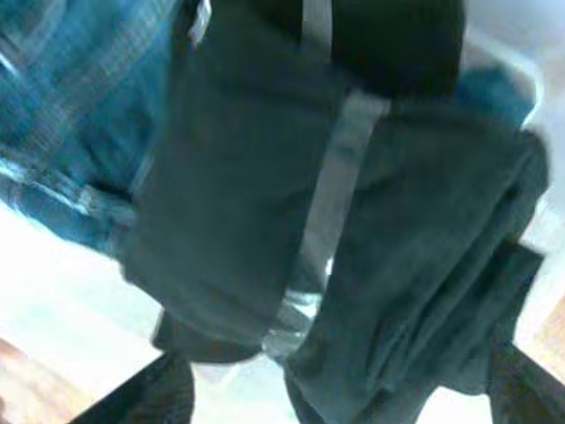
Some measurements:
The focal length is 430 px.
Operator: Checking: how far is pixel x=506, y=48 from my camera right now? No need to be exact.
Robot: 26 cm
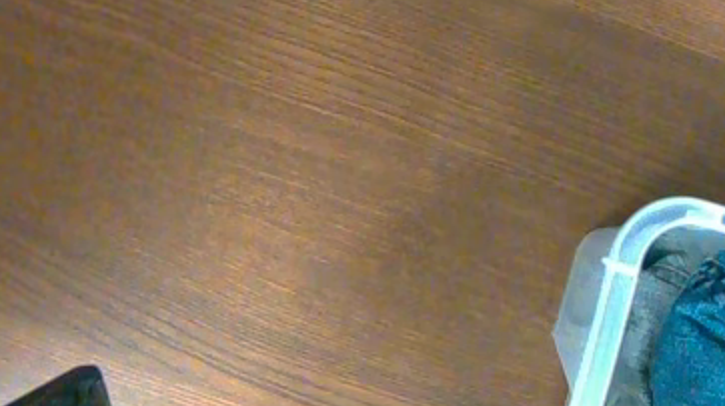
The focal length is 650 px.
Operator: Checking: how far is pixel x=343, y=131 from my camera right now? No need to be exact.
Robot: 38 cm
